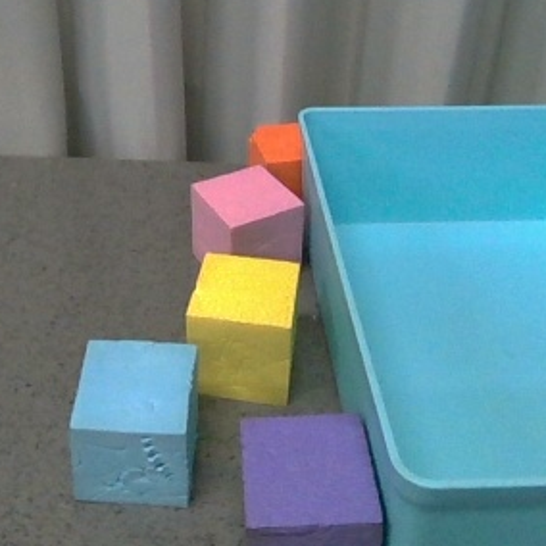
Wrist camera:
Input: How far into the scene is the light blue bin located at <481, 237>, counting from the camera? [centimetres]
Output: 60.2 cm
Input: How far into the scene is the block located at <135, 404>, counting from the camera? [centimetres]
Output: 38.4 cm
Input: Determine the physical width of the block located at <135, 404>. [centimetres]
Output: 6.1 cm
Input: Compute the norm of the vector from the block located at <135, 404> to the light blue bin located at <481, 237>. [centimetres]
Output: 34.1 cm
